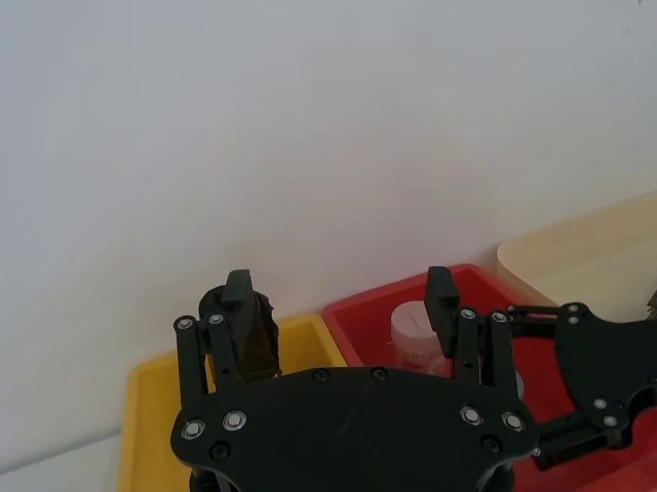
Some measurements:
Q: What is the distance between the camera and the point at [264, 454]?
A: 3.8 in
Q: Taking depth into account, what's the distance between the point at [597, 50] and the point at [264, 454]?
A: 19.0 in
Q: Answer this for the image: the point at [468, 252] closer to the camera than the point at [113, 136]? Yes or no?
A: no
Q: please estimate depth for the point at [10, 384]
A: 13.2 in
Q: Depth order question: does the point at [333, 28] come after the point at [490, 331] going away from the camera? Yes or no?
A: yes
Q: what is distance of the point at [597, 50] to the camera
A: 15.8 in
